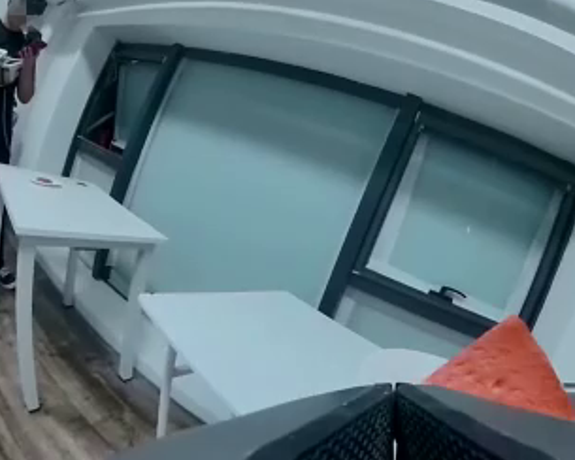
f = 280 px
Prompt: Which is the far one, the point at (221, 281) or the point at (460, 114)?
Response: the point at (221, 281)

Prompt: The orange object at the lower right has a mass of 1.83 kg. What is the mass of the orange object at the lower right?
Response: The orange object has a mass of 1.83 kg.

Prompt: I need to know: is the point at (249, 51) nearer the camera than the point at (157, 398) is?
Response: no

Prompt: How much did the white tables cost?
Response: Can't tell from the photo.

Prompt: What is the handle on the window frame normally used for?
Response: It is used to open, close and latch the window.

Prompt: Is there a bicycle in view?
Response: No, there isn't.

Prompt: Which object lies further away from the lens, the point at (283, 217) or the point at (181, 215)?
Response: the point at (181, 215)

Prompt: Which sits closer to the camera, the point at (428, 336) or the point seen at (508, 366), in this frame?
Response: the point seen at (508, 366)

